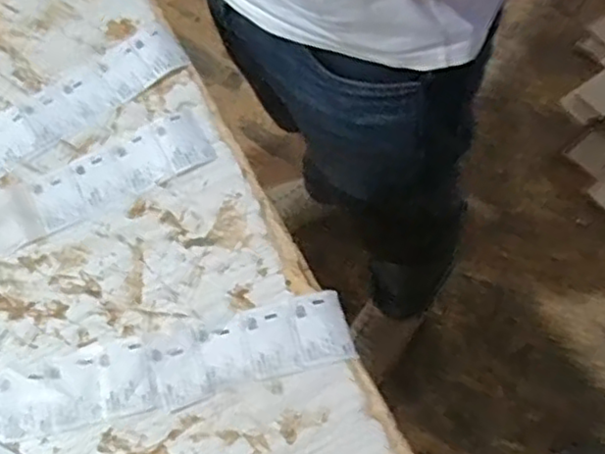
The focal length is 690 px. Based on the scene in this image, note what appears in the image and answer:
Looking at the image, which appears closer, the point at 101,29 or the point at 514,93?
the point at 101,29

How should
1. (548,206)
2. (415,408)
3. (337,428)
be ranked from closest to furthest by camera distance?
(337,428) → (415,408) → (548,206)

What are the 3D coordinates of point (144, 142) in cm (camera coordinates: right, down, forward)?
(-15.1, -8.1, 65.0)

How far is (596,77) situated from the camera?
155.3cm

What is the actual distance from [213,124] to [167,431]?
11.31 inches

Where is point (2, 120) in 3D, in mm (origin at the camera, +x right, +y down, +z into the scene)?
(-294, -105, 662)

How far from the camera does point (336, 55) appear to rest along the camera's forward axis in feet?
2.082

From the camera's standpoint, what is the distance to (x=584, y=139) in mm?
1504

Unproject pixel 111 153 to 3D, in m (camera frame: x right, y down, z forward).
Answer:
(-0.182, -0.070, 0.646)

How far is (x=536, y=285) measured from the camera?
4.725ft

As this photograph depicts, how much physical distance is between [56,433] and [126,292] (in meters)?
0.127

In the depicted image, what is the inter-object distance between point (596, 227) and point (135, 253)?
3.814ft

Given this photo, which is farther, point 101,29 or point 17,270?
point 101,29

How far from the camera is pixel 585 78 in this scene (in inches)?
62.65

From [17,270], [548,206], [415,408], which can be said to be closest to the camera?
[17,270]

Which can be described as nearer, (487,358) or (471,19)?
(471,19)

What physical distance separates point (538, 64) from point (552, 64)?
3.5 cm

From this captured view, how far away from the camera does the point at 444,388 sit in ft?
4.430

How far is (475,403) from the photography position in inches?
53.03

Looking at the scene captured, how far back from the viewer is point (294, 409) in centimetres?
55.1

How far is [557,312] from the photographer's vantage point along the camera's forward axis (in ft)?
4.664

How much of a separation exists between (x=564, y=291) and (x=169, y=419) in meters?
1.095

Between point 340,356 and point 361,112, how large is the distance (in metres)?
0.239
